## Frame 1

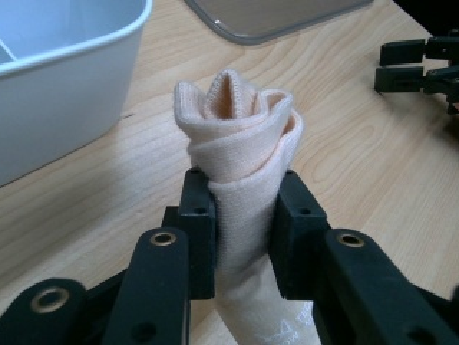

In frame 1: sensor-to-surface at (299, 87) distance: 27.7 centimetres.
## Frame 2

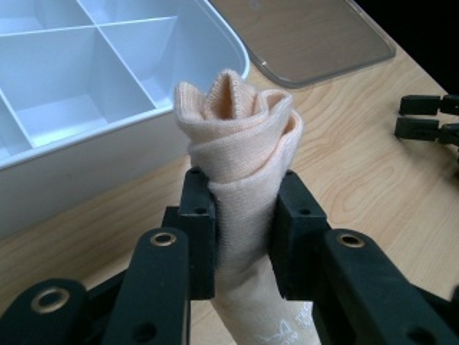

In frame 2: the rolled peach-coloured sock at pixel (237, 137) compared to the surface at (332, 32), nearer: The rolled peach-coloured sock at pixel (237, 137).
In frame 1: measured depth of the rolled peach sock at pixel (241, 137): 7.7 centimetres.
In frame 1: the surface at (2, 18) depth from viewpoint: 15.1 centimetres.
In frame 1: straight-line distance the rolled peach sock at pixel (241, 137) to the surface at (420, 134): 30.6 centimetres.
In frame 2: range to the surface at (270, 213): 8.9 centimetres.
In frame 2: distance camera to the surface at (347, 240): 7.3 centimetres.
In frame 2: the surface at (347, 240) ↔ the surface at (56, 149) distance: 9.4 centimetres.
